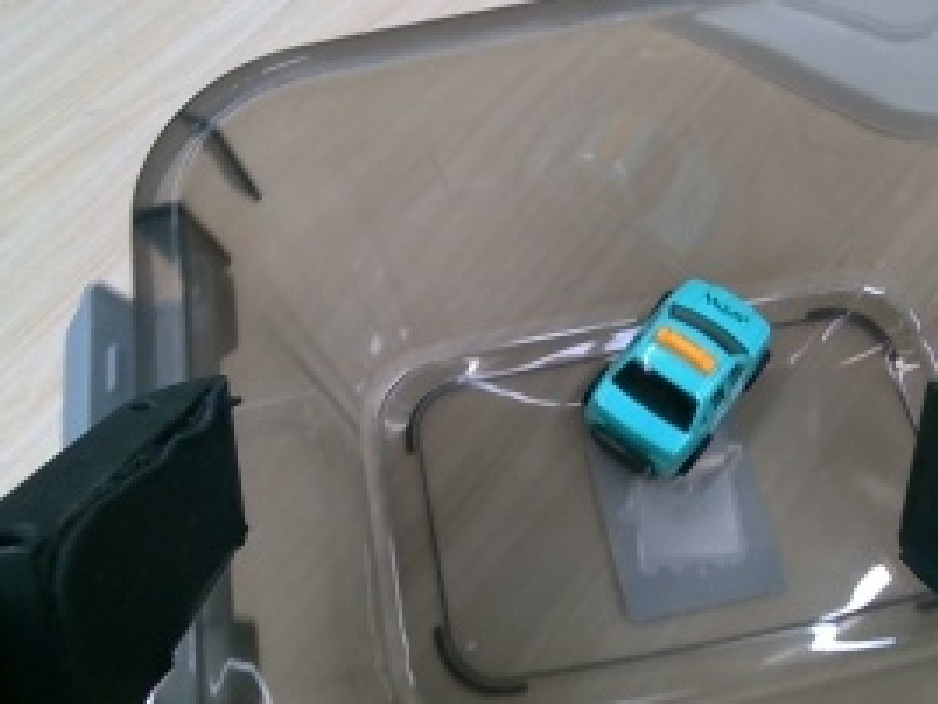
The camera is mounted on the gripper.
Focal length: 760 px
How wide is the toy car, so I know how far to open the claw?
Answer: 37 millimeters wide.
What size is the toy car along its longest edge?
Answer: About 63 millimeters, I think.
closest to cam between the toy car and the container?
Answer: The container is nearer.
